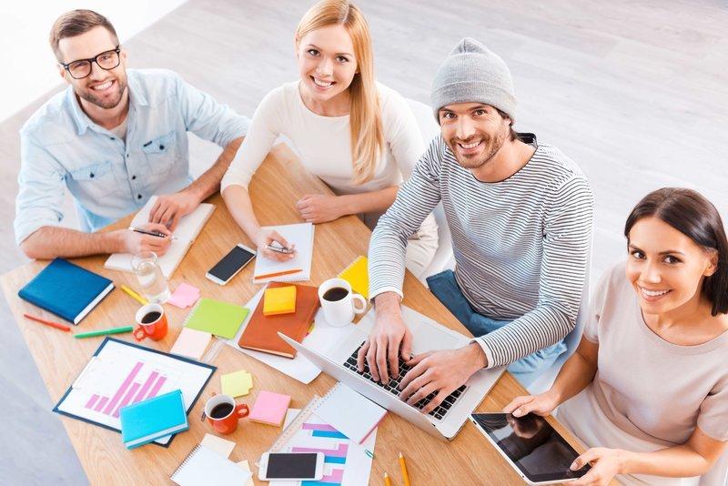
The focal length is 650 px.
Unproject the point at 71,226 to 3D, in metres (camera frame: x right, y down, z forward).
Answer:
(-1.47, -0.08, 3.25)

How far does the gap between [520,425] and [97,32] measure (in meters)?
1.75

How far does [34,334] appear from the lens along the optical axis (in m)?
1.78

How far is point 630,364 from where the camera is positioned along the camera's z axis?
5.08 ft

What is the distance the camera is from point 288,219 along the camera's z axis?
2.04 metres

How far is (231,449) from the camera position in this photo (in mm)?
1508

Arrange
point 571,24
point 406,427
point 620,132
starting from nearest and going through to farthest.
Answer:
point 406,427, point 620,132, point 571,24

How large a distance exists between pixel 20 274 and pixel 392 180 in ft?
4.01

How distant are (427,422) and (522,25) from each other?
11.3 ft

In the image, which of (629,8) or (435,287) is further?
(629,8)

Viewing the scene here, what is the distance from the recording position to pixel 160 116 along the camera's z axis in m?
2.34

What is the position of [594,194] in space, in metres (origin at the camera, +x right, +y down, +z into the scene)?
(1.12, -0.24, 3.13)

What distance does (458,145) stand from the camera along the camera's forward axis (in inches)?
65.6

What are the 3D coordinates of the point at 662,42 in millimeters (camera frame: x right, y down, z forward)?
(1818, -1220, 3928)

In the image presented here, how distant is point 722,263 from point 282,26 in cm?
374

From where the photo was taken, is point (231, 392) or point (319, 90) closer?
point (231, 392)

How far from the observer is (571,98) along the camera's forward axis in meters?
3.64

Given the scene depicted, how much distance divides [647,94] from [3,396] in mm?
3551

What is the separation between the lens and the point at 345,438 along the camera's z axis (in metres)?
1.50

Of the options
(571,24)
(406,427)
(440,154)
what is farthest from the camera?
(571,24)

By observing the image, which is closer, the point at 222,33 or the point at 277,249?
the point at 277,249

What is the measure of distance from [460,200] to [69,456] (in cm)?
182

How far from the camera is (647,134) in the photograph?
340 cm
